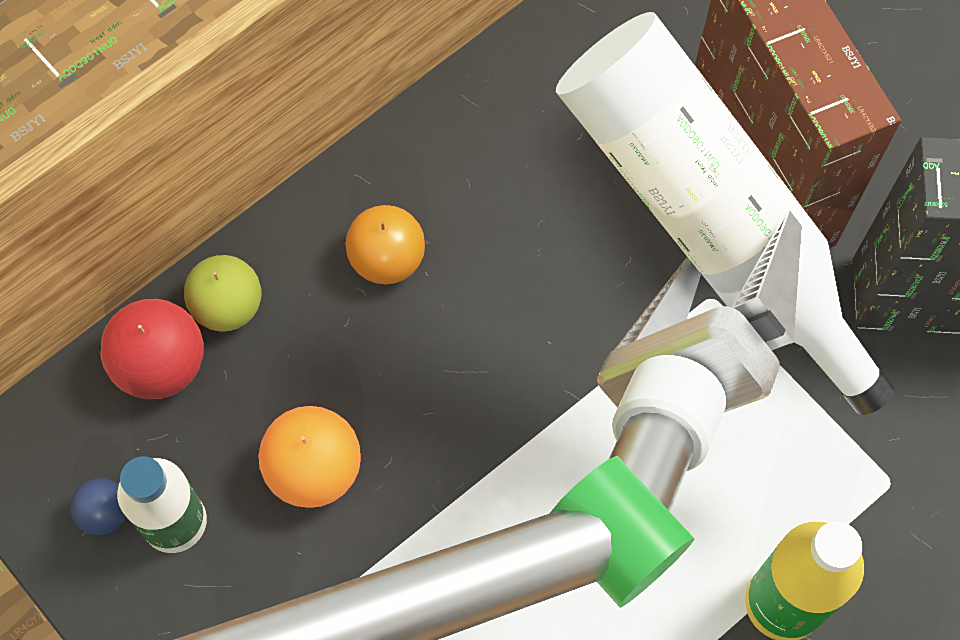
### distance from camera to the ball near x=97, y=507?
approximately 1.091 meters

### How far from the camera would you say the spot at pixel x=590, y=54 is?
approximately 0.918 meters

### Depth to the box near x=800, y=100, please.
approximately 1.037 meters

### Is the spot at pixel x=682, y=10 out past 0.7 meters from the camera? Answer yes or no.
yes

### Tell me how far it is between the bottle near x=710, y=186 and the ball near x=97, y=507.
approximately 0.519 meters

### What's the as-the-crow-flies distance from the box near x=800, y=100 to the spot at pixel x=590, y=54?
approximately 0.198 meters

